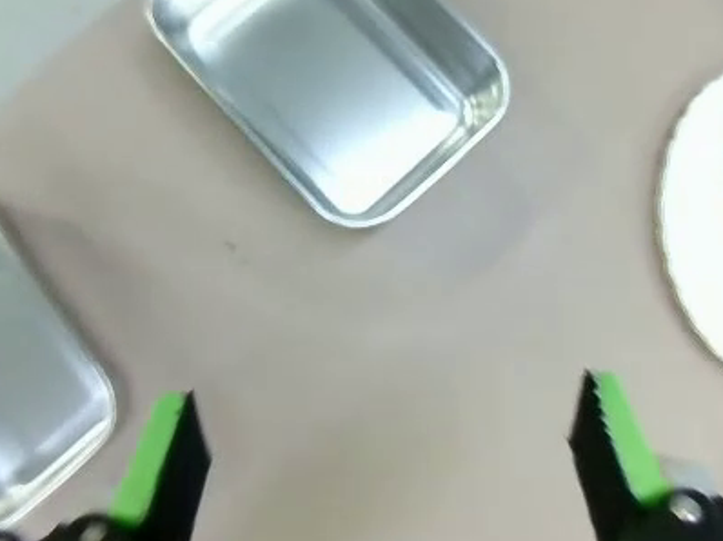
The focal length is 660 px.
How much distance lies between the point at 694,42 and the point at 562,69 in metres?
0.115

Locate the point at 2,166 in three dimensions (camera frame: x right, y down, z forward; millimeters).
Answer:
(-225, -63, 367)

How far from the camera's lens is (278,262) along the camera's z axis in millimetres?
379

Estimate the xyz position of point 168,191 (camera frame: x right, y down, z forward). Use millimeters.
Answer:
(-114, -46, 376)

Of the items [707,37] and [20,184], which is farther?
[707,37]

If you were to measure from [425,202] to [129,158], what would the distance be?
180mm

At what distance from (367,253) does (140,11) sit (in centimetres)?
21.0

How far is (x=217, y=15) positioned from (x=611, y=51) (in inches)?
10.20

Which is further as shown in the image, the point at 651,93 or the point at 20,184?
the point at 651,93

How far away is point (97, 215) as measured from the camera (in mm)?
371

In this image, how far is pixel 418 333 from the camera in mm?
382

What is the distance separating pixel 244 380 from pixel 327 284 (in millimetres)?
74

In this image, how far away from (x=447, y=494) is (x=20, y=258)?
28.1 cm

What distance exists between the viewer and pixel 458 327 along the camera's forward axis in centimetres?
38.4

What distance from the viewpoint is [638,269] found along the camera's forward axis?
39.6 cm

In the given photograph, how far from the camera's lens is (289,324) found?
37.7 cm

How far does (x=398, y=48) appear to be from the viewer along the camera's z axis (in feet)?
1.272

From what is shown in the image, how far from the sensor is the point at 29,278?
35.9 cm

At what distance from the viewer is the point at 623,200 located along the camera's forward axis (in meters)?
0.398

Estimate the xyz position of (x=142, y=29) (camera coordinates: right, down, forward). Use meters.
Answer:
(-0.137, -0.150, 0.379)

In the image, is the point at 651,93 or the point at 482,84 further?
the point at 651,93
